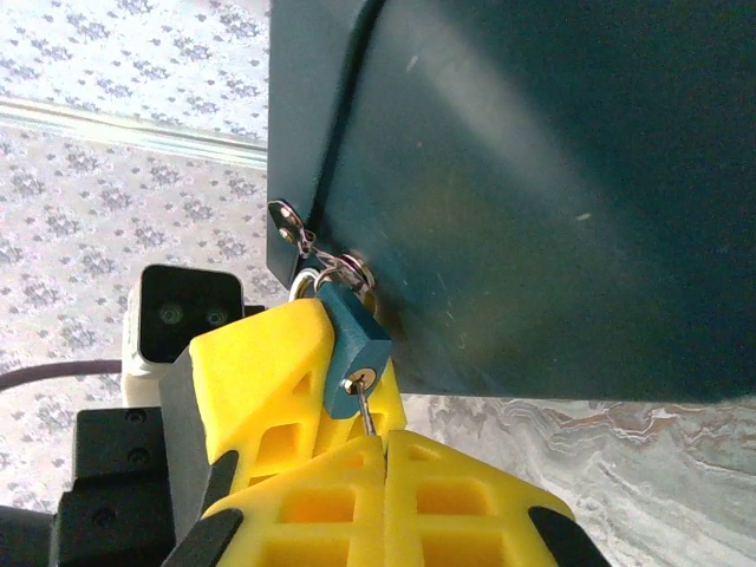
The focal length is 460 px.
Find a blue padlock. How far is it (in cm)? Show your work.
Location: (360, 354)
Edges: (334, 350), (391, 345)
Span in pixels = √((391 − 334)² + (350 − 345)²) = 57 px
True span ≈ 1.3 cm
Depth = focal length × true span / span in pixels = 460 × 1.3 / 57 = 10.5 cm
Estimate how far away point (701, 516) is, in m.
0.140
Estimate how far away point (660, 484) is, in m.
0.155
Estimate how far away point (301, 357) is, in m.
0.104
